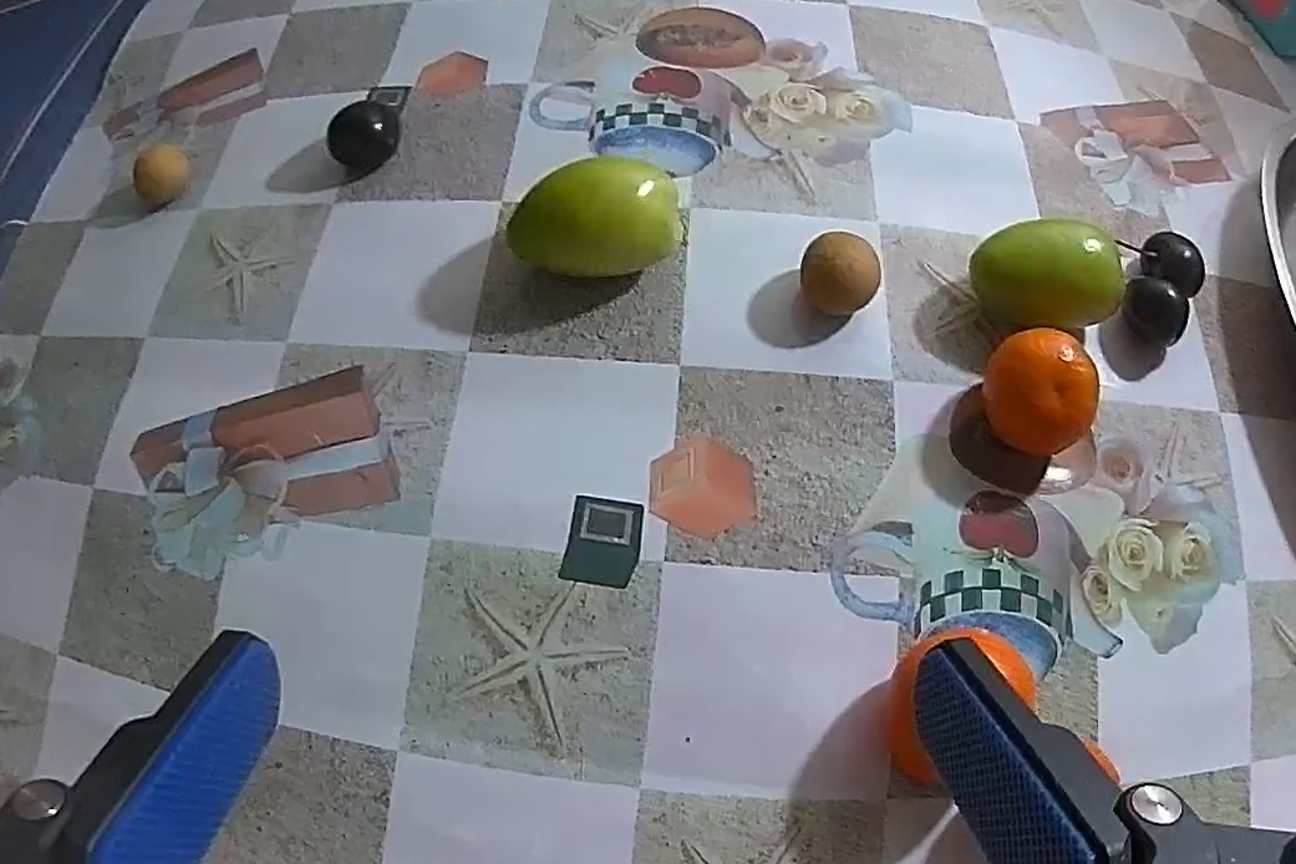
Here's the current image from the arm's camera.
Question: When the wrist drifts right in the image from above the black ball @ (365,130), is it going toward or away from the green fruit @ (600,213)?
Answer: Toward.

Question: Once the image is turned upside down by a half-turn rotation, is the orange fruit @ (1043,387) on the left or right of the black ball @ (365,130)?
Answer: Left.

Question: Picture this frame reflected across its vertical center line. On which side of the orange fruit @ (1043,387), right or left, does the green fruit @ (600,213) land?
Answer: Right.

